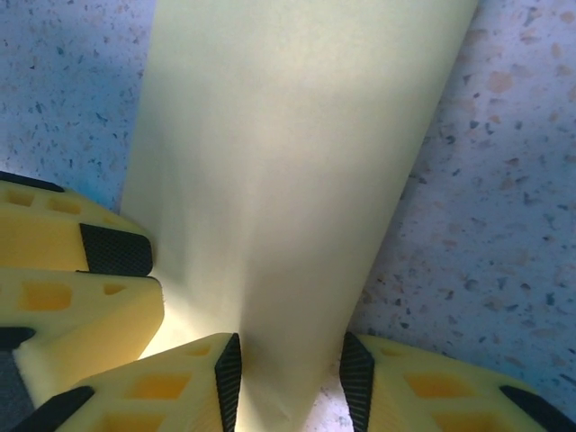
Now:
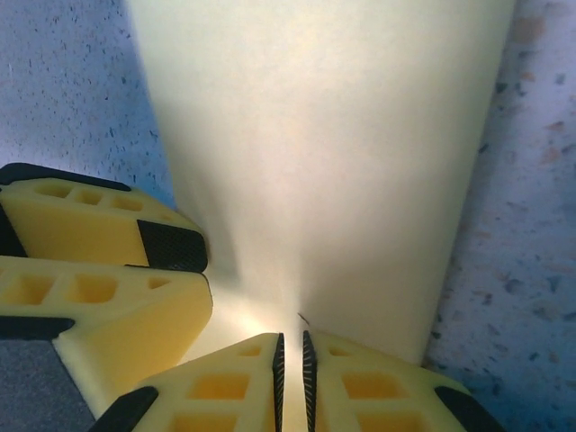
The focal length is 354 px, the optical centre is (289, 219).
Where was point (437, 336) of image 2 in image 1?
[405, 326]
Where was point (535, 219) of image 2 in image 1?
[492, 232]
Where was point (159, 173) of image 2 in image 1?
[107, 160]
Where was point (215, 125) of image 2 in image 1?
[188, 119]
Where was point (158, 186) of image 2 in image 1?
[105, 175]
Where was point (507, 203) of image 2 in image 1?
[471, 218]
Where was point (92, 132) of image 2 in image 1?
[7, 104]
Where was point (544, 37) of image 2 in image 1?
[509, 89]
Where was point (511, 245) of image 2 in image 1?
[472, 252]
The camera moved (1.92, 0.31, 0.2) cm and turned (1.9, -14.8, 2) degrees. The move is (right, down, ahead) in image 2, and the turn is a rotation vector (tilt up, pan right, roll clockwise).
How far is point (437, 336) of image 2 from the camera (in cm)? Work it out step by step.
Match in image 1: (405, 326)
Lens distortion: small
With the camera's turn undone = (405, 326) rotated by (-1.9, 14.8, -2) degrees = (525, 348)
Disparity in x = 525 - 437 = 88 px
Pixels from centre = 525 - 289 = 236 px
Depth = (focal length · move right - pixels from centre · move ahead) / disparity = (354 · 1.92 - 236 · 0.2) / 88 = (679.68 - 47.2) / 88 = 632.48 / 88 = 7.2 cm
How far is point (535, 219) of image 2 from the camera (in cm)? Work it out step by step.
Match in image 1: (492, 232)
Lens distortion: small
With the camera's turn undone = (492, 232) rotated by (-1.9, 14.8, -2) degrees = (640, 237)
Disparity in x = 640 - 535 = 105 px
Pixels from centre = 640 - 289 = 351 px
Depth = (focal length · move right - pixels from centre · move ahead) / disparity = (354 · 1.92 - 351 · 0.2) / 105 = (679.68 - 70.2) / 105 = 609.48 / 105 = 5.8 cm
